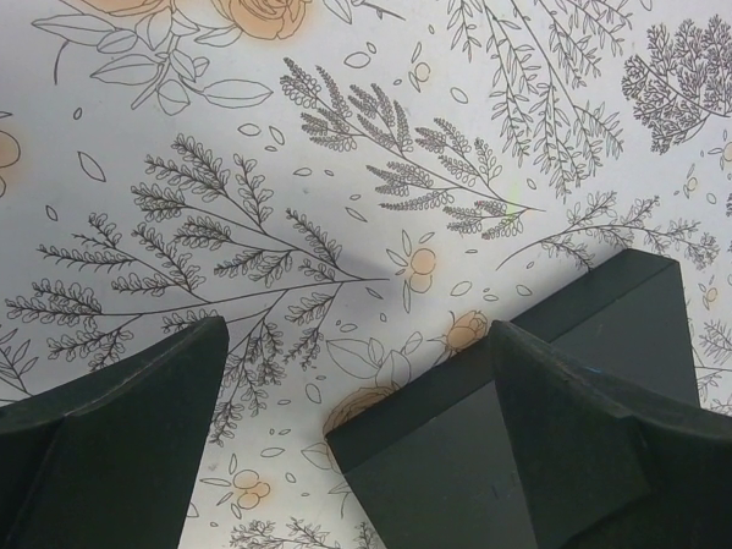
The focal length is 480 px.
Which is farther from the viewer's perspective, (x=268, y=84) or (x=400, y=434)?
(x=400, y=434)

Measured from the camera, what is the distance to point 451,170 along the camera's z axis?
0.177 meters

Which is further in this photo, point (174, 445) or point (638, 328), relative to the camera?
point (638, 328)

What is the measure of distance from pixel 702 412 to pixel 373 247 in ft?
0.372

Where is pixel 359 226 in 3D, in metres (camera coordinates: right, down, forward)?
(-0.002, -0.017, 0.171)

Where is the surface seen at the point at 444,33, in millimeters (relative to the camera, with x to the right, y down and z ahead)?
(27, -82, 163)

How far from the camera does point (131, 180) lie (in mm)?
142

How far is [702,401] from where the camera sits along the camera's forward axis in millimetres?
267

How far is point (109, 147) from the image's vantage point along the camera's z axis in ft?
0.451

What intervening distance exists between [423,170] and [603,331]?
3.80 inches

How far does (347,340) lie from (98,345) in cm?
8.4

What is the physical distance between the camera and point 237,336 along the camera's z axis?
166 millimetres

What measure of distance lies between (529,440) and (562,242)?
0.113m

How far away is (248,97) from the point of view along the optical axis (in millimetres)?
147

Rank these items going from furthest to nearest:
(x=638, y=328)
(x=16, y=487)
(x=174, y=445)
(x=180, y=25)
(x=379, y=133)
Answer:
(x=638, y=328), (x=379, y=133), (x=180, y=25), (x=174, y=445), (x=16, y=487)

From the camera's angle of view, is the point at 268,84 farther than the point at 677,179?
No

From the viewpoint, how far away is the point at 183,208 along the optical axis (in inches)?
5.87

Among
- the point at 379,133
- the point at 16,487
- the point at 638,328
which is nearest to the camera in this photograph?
the point at 16,487

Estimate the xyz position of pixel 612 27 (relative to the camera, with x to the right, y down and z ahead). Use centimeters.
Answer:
(9.6, -9.6, 18.5)

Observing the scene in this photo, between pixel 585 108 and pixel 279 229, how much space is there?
131mm

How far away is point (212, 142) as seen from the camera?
147 millimetres

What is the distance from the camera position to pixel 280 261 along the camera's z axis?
16.4cm

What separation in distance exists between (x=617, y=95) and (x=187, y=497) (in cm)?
20.9
